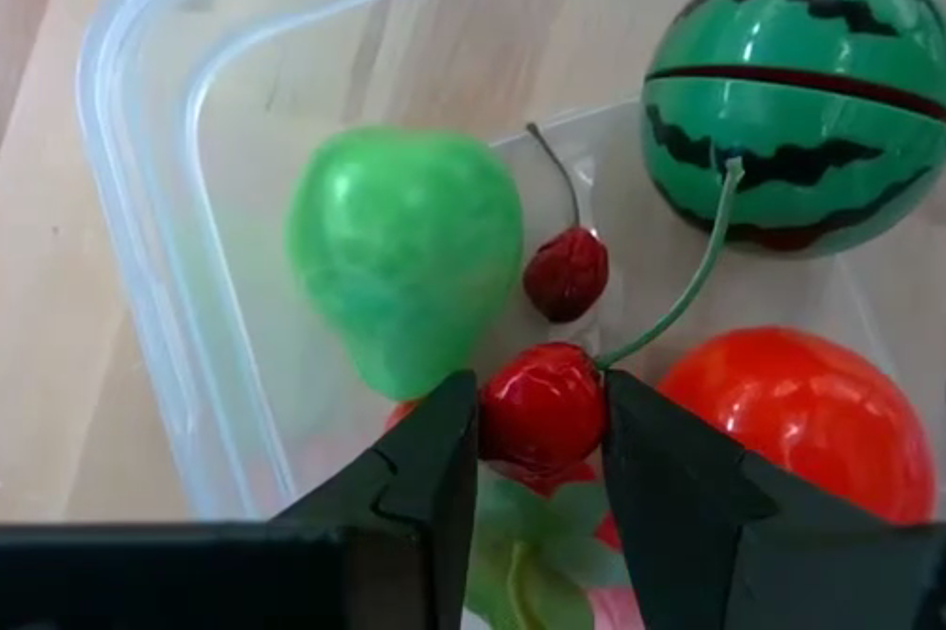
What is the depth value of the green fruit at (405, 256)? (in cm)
10.9
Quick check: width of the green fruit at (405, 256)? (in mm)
46
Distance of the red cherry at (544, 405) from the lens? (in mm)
96
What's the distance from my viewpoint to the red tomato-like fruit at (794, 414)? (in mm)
107
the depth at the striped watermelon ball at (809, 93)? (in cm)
9.7
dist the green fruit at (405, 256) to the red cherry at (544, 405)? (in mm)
36
